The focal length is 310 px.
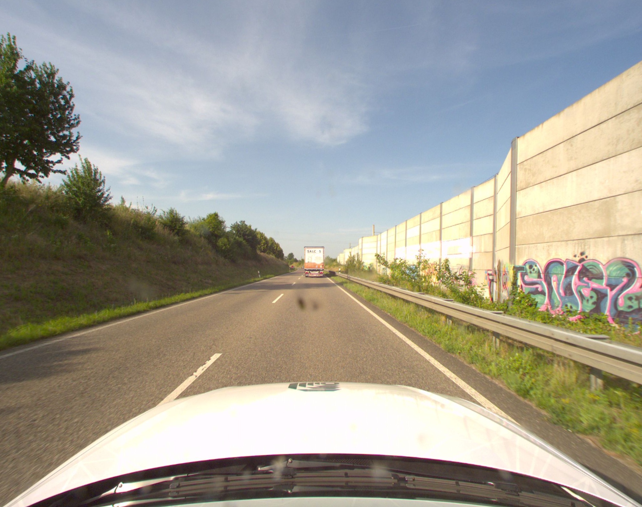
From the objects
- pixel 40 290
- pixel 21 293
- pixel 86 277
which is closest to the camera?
pixel 21 293

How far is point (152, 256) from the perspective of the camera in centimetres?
2158

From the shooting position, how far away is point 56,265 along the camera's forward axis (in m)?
12.6

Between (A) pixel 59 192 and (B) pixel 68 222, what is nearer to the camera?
(B) pixel 68 222

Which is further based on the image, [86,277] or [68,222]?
[68,222]

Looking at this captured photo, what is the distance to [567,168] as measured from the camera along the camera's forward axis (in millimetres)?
9720

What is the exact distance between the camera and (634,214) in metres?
7.64

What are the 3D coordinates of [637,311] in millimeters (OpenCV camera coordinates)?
(7312, 1332, 7447)

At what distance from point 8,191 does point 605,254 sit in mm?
23753

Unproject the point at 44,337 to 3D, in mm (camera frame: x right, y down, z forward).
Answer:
(-5863, 1760, 6299)

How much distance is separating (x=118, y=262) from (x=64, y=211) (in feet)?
13.8

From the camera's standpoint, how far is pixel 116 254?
1788cm

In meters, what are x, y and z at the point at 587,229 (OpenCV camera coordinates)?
(7.33, -0.64, 8.92)

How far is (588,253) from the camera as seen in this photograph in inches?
346

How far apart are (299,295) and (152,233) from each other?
1550 centimetres

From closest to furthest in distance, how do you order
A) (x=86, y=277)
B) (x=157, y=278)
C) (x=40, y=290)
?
(x=40, y=290) < (x=86, y=277) < (x=157, y=278)

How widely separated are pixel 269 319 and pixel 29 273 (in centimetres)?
950

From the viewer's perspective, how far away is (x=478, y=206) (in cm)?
1894

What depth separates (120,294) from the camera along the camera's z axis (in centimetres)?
1391

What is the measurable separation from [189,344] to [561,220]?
11.0 m

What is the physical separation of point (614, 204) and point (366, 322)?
685 centimetres

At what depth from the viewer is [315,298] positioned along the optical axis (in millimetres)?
14733

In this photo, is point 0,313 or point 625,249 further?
point 0,313
